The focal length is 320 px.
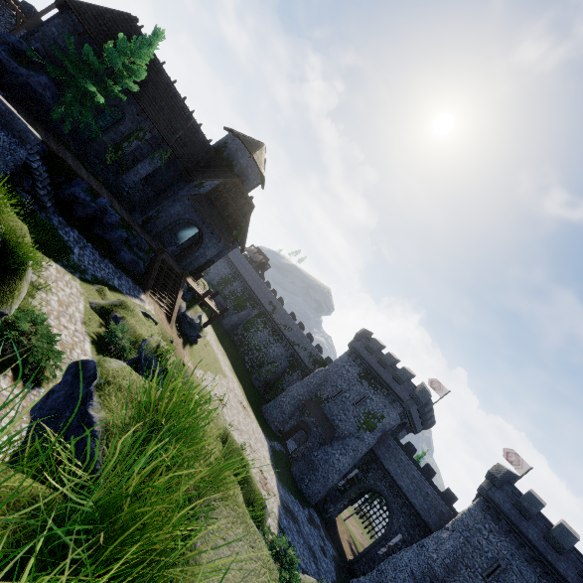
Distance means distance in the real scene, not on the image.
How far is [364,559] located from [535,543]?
1509cm

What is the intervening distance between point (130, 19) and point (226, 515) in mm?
31017

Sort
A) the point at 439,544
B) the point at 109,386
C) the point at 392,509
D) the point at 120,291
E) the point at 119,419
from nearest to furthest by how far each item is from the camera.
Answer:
the point at 119,419 < the point at 109,386 < the point at 120,291 < the point at 439,544 < the point at 392,509

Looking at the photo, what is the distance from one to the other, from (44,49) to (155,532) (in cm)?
2674

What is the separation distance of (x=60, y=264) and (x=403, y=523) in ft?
120

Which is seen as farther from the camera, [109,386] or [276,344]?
[276,344]

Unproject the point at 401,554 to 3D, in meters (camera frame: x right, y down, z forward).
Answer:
(9.64, 23.02, 26.85)

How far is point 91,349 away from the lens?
12.0 metres

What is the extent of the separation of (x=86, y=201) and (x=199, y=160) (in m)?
11.8

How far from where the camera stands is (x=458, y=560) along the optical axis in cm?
2544

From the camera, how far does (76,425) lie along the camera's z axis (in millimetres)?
2680

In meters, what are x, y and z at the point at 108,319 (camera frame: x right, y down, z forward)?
(-8.46, 1.31, 14.81)

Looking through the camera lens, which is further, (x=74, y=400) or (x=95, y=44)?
(x=95, y=44)

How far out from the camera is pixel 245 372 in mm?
45377

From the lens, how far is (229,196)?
28.8 meters

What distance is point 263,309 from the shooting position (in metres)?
55.3

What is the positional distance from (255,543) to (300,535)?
2648 cm

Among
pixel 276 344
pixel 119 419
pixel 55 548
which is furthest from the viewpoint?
pixel 276 344

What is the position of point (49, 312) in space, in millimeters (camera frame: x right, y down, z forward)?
(-8578, 760, 11364)

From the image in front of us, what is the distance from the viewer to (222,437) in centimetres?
1303

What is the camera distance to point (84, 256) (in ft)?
59.8

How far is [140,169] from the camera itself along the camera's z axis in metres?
26.8

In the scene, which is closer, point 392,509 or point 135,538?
point 135,538
